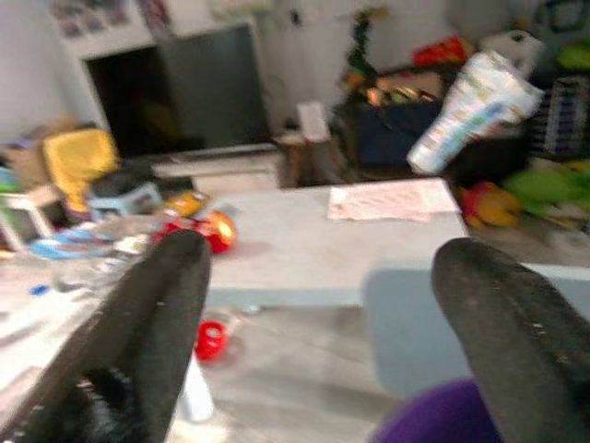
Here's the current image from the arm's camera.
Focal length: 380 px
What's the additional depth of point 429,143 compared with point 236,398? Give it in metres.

By about 0.178 m.

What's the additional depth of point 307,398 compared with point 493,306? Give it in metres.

By about 0.973 m.

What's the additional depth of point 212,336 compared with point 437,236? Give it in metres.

By about 0.418 m.

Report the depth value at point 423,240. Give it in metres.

About 0.824 m.

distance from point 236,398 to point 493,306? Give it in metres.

approx 1.151 m

